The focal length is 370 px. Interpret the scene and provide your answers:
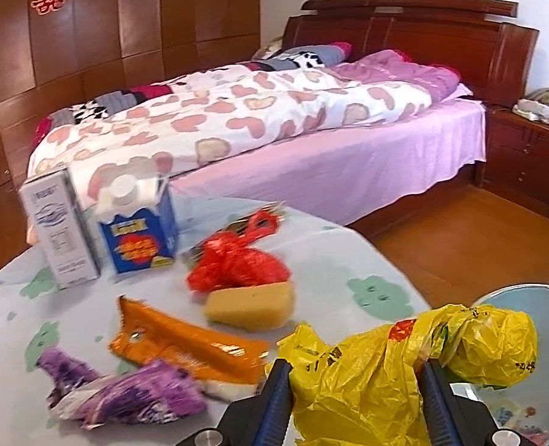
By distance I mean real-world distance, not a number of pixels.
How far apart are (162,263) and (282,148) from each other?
32.04 inches

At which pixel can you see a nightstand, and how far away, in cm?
(532, 164), 150.9 cm

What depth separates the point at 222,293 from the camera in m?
0.313

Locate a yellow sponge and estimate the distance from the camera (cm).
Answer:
[250,306], 28.3 cm

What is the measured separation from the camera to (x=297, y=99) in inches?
49.15

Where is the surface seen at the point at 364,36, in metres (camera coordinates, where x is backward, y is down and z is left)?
(-2.306, -1.306, -0.543)

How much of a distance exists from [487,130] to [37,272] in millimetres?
1949

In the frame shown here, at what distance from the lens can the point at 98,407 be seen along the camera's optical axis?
0.705 feet

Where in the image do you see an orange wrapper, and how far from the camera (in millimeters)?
(186,346), 266 millimeters

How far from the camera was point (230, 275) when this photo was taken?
1.073ft

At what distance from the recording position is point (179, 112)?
1.210m

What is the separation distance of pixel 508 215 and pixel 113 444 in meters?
1.848

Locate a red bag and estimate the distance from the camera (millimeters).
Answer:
(235, 261), 328 millimeters

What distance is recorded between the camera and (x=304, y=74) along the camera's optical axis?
173.8cm

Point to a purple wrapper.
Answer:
(125, 388)

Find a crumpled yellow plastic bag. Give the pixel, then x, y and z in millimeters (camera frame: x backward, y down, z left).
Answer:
(392, 382), at (-98, 46, -34)

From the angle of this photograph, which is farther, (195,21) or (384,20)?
(195,21)

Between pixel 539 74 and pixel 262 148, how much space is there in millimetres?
1664

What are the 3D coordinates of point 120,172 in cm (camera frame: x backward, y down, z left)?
(-37.4, -5.7, 16.6)

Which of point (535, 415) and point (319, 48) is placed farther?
point (319, 48)

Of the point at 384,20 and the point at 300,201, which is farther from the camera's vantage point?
the point at 384,20

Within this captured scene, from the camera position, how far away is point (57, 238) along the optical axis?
362mm

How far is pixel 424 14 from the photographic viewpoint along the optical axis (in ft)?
6.371
